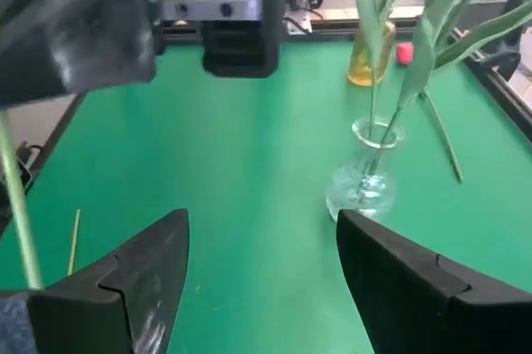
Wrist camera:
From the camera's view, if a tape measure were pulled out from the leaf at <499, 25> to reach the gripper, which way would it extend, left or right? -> left
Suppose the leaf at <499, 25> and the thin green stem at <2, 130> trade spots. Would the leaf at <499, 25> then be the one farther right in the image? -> no
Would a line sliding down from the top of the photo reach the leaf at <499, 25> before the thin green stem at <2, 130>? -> yes
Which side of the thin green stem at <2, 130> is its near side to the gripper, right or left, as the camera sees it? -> right
